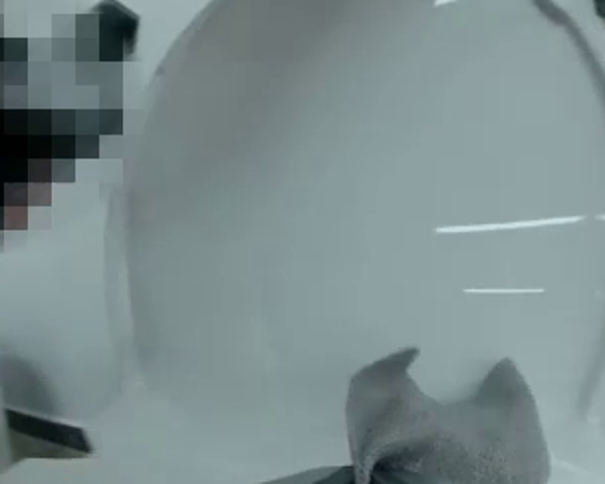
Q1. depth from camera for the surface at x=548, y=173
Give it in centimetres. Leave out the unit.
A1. 14.6

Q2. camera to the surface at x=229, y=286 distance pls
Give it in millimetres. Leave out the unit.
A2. 199

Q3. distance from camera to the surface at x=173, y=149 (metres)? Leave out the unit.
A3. 0.237

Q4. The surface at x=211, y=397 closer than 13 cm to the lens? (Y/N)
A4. N

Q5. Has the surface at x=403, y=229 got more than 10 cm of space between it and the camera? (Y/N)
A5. Y

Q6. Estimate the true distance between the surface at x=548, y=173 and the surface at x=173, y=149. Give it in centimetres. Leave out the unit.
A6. 25.9

